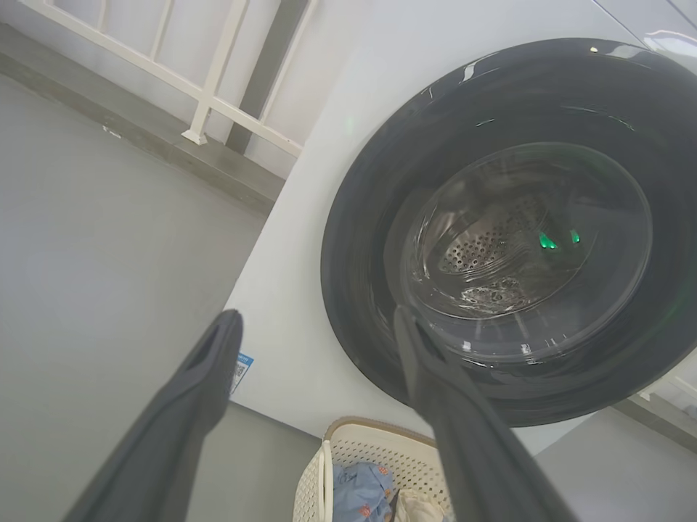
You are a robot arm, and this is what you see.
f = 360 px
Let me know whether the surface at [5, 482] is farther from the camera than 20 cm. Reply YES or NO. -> YES
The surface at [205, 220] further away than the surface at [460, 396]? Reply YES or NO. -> YES
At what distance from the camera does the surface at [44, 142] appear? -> 90.8 cm
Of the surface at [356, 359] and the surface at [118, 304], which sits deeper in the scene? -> the surface at [118, 304]
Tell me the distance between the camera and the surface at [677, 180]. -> 37.7 cm
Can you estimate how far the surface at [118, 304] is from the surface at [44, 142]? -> 62.1 cm
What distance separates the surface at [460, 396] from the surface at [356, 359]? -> 42.7 cm
